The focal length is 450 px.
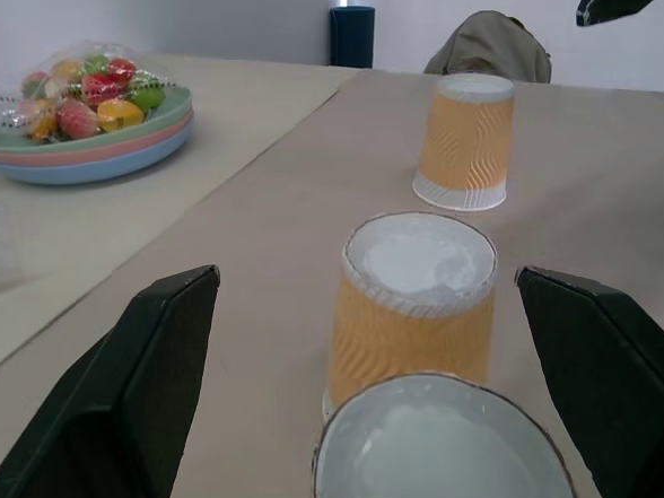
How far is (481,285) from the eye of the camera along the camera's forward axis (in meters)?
0.134

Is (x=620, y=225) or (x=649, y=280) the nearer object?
(x=649, y=280)

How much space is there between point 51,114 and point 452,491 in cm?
43.5

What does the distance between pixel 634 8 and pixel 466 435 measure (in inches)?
6.45

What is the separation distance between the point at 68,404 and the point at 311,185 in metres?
0.321

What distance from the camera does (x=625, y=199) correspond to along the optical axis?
344mm

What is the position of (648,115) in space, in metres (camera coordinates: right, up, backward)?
(0.350, 0.148, -0.491)

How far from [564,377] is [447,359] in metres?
0.056

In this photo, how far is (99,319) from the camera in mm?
247

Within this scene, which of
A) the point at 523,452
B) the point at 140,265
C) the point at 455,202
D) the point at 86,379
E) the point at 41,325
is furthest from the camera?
the point at 455,202

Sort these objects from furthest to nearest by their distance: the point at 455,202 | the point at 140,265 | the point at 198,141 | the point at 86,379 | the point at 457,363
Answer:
the point at 198,141
the point at 455,202
the point at 140,265
the point at 457,363
the point at 86,379

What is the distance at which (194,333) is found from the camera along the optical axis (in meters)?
0.086

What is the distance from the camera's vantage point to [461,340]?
0.137 metres

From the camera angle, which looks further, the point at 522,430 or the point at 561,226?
the point at 561,226

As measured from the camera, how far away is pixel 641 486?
0.211ft

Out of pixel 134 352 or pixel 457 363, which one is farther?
pixel 457 363

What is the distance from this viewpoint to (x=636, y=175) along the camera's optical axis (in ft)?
1.234

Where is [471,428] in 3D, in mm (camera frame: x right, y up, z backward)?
(30, -39, -96)

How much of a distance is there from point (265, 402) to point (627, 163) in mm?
383

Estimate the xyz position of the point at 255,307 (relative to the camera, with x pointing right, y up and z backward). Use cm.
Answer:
(-4.3, -3.3, -25.0)

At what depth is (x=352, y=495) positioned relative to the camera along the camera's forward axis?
0.086 metres

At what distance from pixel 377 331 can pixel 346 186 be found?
24.0 cm

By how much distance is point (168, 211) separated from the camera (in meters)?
0.342
